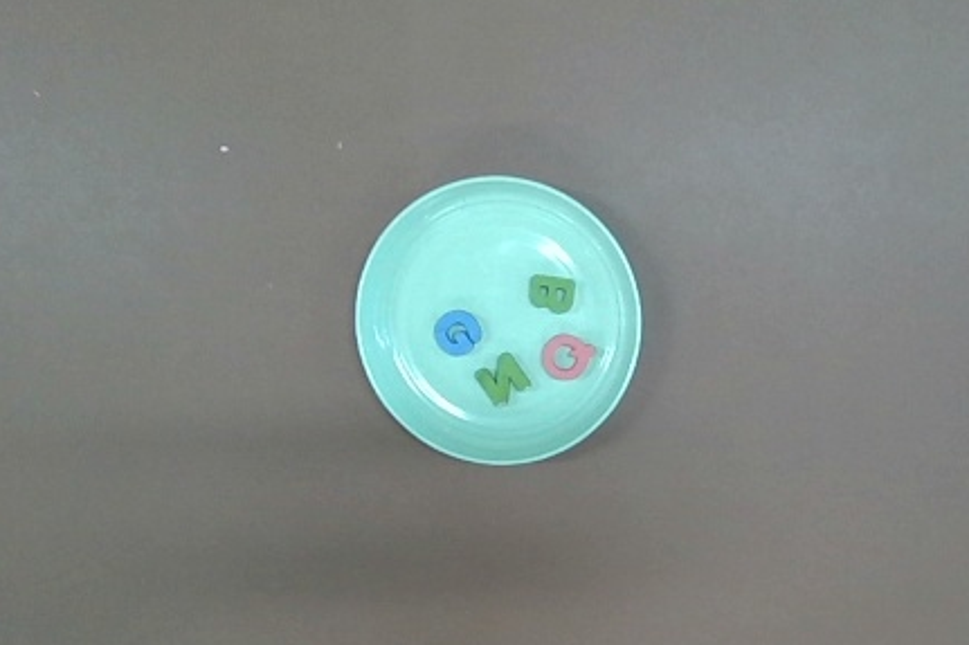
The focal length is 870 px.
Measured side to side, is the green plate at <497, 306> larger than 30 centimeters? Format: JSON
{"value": false}
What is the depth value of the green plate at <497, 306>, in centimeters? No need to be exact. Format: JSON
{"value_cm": 62}
